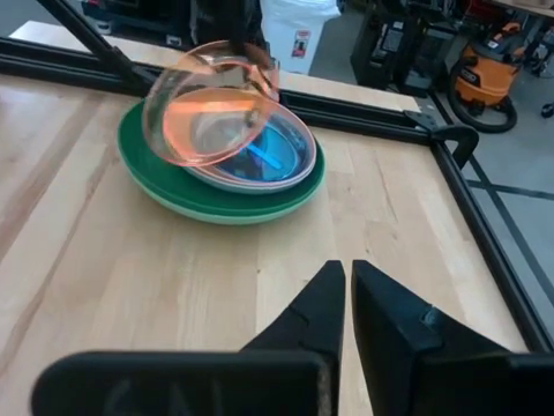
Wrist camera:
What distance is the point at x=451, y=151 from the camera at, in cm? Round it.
67 cm
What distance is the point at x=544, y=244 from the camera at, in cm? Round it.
190 cm
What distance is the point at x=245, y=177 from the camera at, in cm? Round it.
44 cm
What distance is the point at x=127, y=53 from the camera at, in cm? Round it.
68 cm
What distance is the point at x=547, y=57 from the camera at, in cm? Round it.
353 cm
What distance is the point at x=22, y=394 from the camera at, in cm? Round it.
29 cm
